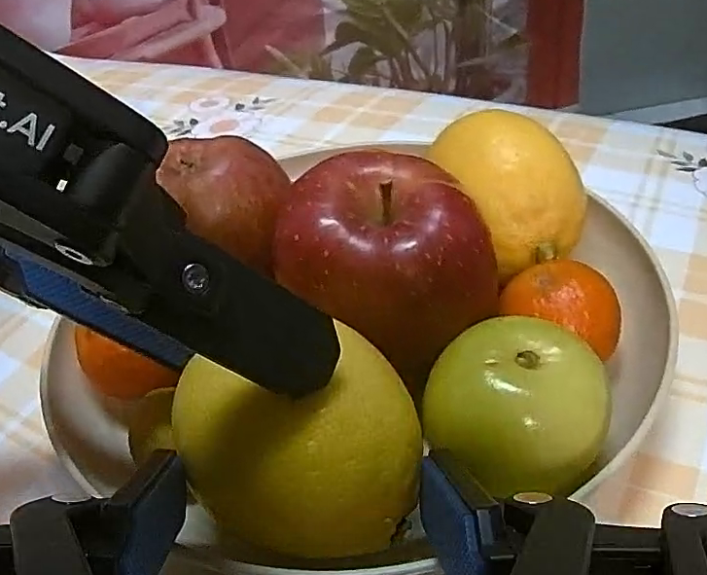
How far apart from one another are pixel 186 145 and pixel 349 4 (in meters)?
0.621

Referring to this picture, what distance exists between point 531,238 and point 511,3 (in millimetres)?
753

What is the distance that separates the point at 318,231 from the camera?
0.196 metres

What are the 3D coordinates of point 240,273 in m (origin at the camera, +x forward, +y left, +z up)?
(0.125, 0.020, 0.002)

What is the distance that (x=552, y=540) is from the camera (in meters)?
0.086

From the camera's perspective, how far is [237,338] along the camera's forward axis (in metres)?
0.126

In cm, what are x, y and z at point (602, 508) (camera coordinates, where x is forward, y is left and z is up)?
(18.0, -6.7, -5.9)

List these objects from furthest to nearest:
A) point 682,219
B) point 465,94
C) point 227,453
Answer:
point 465,94 > point 682,219 > point 227,453

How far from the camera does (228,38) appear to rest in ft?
2.487

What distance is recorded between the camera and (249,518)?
13.2 cm

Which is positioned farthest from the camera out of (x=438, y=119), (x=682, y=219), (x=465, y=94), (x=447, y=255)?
(x=465, y=94)

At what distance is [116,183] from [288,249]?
115mm

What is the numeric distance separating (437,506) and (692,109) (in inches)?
59.43

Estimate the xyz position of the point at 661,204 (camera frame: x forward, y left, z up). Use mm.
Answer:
(292, -133, 36)

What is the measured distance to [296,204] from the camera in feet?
0.679

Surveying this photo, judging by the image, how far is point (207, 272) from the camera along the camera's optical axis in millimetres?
120

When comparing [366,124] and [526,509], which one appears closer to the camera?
[526,509]

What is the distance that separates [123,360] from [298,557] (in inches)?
3.77

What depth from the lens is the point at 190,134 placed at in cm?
39.6

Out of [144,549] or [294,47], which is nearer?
[144,549]

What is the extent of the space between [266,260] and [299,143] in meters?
0.153

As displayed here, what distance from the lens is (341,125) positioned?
38.4 centimetres

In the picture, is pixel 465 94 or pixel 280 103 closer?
pixel 280 103
